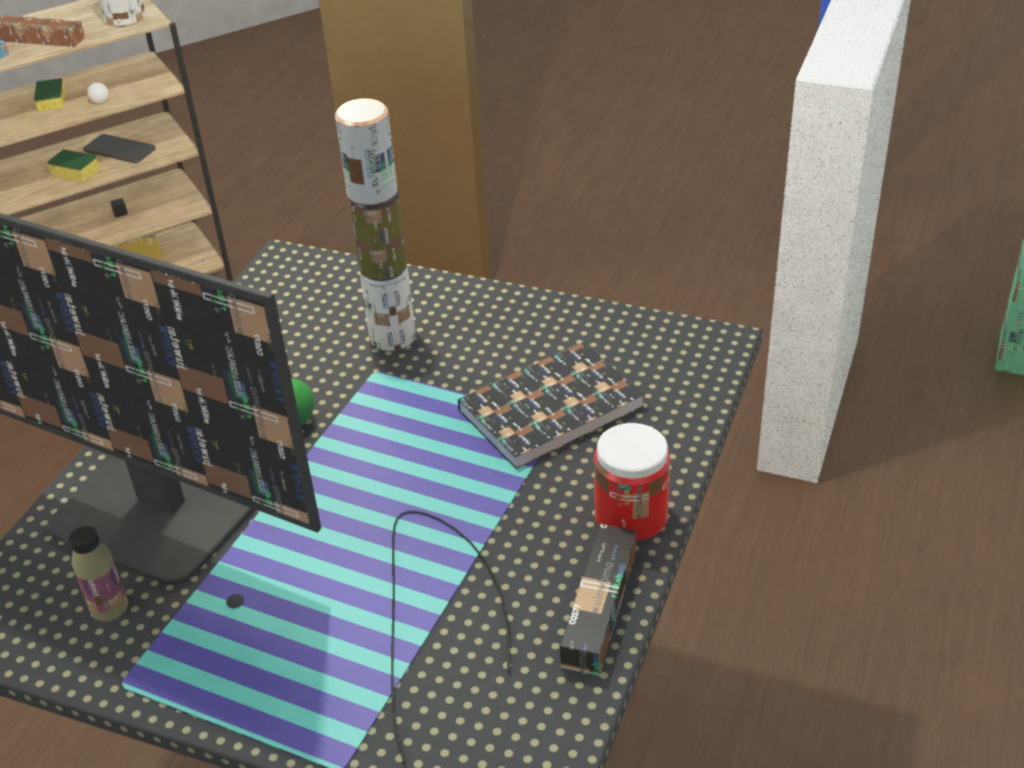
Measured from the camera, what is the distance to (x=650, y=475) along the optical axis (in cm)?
150.2

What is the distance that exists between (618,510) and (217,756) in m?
0.52

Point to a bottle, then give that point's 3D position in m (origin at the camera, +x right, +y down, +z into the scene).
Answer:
(97,575), at (-0.460, 0.213, 1.462)

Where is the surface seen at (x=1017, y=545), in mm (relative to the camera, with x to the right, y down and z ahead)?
(996, 318, 2594)

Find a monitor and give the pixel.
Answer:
(152, 395)

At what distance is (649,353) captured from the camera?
183.4cm

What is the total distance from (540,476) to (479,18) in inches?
126.30

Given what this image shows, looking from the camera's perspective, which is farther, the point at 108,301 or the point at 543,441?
the point at 543,441

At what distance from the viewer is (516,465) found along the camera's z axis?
65.52 inches

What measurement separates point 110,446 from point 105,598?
0.626 ft

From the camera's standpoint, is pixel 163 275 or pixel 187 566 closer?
pixel 163 275

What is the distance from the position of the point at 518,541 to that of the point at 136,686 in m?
0.46

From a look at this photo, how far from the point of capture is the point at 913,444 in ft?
9.28

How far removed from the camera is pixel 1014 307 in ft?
9.44

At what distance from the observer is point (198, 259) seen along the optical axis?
321.0 cm

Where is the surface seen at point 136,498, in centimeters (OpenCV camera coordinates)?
(-46.9, 14.3, 164.6)

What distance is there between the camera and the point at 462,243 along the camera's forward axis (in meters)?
3.20

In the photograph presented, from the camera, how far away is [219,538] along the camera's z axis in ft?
5.21

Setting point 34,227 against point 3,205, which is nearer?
point 34,227
